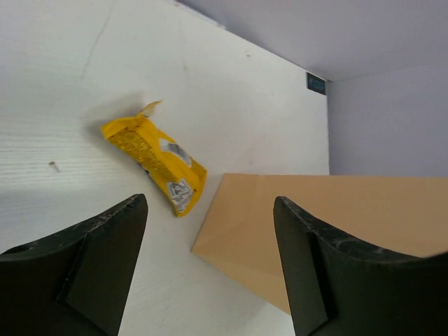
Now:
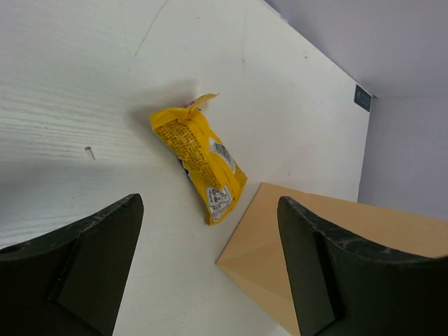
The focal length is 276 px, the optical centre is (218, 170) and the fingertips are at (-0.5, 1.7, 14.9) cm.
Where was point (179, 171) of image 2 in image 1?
[139, 172]
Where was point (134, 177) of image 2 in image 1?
[99, 183]
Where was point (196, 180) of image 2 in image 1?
[156, 178]
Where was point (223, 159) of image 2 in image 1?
[177, 156]
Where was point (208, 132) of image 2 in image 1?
[157, 134]
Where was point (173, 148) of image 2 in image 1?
[127, 152]
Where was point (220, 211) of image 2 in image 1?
[184, 202]
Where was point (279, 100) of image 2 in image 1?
[228, 97]
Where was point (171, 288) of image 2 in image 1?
[151, 277]
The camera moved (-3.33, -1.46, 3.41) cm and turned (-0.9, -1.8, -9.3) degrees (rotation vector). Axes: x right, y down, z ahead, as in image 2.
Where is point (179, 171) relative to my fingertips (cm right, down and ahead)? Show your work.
In image 1: (139, 172)
Lens distortion: small
With the camera's turn undone = (139, 172) rotated by (0.9, 1.8, 9.3) degrees = (149, 156)
Shift in x = 149 - 179 = -30 px
Pixels from centre = 149 - 218 = -69 px
Depth = (focal length * move right - pixels from centre * move ahead) / shift = (276 * (-3.33) - (-69) * 3.41) / (-30) = (-919.08 - (-235.29)) / (-30) = -683.79 / (-30) = 22.8 cm
Right of the camera = (x - centre x) * depth / focal length = (179 - 218) * 22.8 / 276 = -3.2 cm
Down from the camera = (y - centre y) * depth / focal length = (171 - 170) * 22.8 / 276 = 0.1 cm
Offset = (right, down, depth) - fingertips = (-3.2, 0.1, 22.8) - (-0.5, 1.7, 14.9) = (-2.7, -1.6, 7.9) cm
Between the fingers? no
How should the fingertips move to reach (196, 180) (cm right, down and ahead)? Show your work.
In image 1: (156, 178)
Lens distortion: small
With the camera's turn undone = (156, 178) rotated by (0.9, 1.8, 9.3) degrees = (165, 164)
Shift in x = 165 - 196 = -31 px
Pixels from centre = 165 - 218 = -53 px
Depth = (focal length * move right - pixels from centre * move ahead) / shift = (276 * (-3.33) - (-53) * 3.41) / (-31) = (-919.08 - (-180.73)) / (-31) = -738.35 / (-31) = 23.8 cm
Right of the camera = (x - centre x) * depth / focal length = (196 - 218) * 23.8 / 276 = -1.9 cm
Down from the camera = (y - centre y) * depth / focal length = (180 - 170) * 23.8 / 276 = 0.9 cm
Offset = (right, down, depth) - fingertips = (-1.9, 0.9, 23.8) - (-0.5, 1.7, 14.9) = (-1.4, -0.8, 8.9) cm
Between the fingers? no
